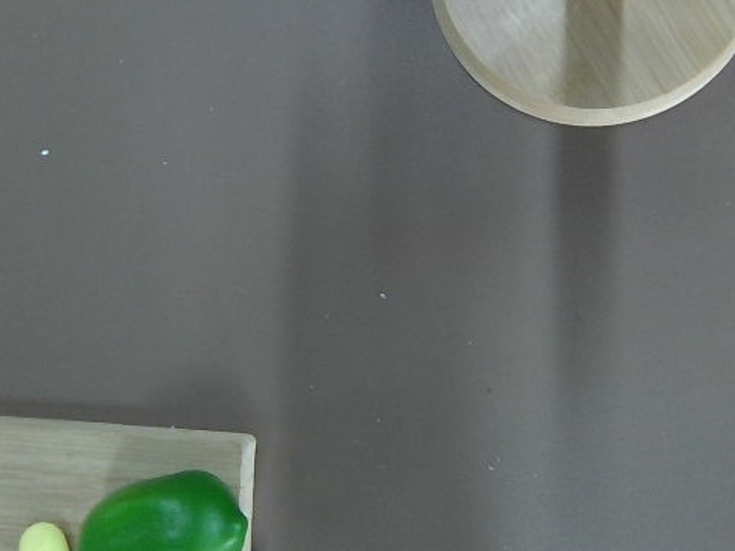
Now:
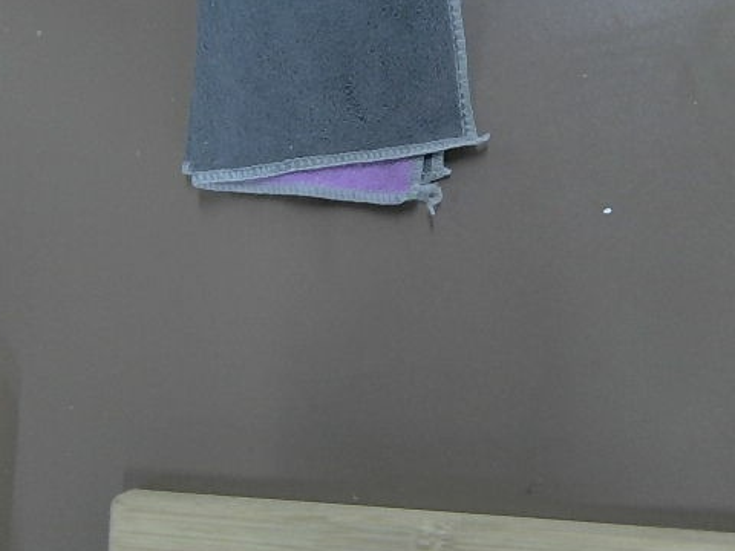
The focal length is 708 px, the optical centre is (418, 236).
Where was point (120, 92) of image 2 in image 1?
out of view
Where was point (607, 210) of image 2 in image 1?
[44, 152]
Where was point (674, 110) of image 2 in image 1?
[103, 67]
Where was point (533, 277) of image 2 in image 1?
out of view
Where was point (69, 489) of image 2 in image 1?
out of view
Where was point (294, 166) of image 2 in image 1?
out of view
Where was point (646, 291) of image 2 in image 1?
[70, 222]
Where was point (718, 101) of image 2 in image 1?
[138, 60]
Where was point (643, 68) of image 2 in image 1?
[82, 29]
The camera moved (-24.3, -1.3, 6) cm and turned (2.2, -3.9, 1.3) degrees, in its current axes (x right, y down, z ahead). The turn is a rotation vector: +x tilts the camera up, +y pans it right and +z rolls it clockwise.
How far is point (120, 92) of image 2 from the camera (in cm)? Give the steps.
Match in image 1: out of view, so can't triangulate
Depth by eye ≈ 34.8 cm
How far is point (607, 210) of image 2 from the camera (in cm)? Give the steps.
Match in image 1: (44, 152)
Lens distortion: small
With the camera's turn undone = (44, 152) rotated by (-2.2, 3.9, -1.3) degrees = (103, 189)
Disparity in x = 103 − 607 = -504 px
Pixels from centre = 103 − 418 = -315 px
Depth = (focal length × move right − pixels from centre × move ahead) / disparity = (708 × (-24.3) − (-315) × 6) / (-504) = (-17204.4 − (-1890)) / (-504) = -15314.4 / (-504) = 30.4 cm
